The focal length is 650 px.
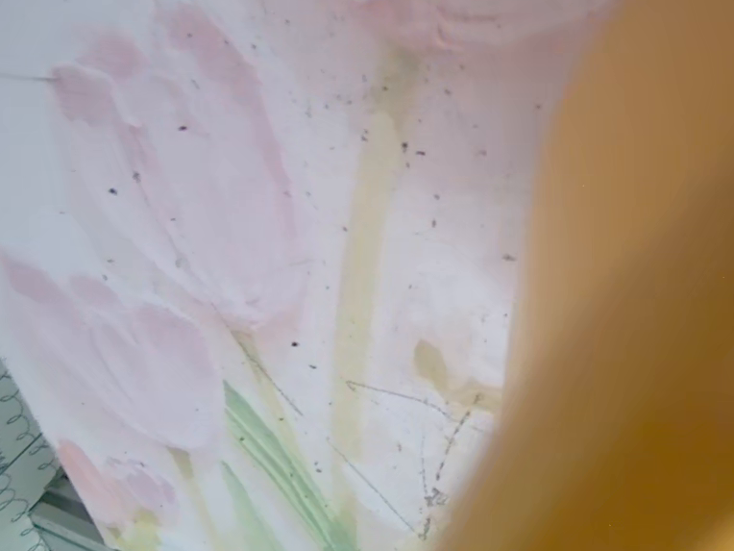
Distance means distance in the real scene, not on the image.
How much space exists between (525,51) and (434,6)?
0.021 m

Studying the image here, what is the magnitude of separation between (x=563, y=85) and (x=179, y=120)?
0.369 feet

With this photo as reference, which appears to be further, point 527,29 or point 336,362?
point 336,362

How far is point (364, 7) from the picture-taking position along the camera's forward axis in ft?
0.479

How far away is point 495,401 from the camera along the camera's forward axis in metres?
0.195

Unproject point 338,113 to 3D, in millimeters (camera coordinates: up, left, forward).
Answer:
(38, 6, 165)

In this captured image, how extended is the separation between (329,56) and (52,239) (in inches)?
6.04

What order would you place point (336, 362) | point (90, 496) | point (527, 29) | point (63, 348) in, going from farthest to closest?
1. point (90, 496)
2. point (63, 348)
3. point (336, 362)
4. point (527, 29)

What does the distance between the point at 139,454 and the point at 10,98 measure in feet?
0.565

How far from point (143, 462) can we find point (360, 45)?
25.2 centimetres

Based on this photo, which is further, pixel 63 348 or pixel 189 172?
pixel 63 348

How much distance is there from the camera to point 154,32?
18.1cm

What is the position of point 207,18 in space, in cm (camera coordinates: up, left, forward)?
(6.0, 3.8, 16.9)

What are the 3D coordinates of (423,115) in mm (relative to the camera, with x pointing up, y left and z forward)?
(36, -14, 154)

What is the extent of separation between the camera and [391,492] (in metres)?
0.250

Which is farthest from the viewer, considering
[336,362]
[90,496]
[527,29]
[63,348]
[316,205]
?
[90,496]

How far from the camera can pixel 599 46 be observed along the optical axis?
4.85 inches

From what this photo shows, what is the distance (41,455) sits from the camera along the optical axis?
457mm

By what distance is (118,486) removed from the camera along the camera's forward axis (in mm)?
370

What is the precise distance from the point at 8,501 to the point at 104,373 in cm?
19.6

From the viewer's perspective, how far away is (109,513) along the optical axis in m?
0.401

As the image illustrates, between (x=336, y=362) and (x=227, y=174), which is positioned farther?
(x=336, y=362)

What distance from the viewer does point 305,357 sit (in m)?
0.228
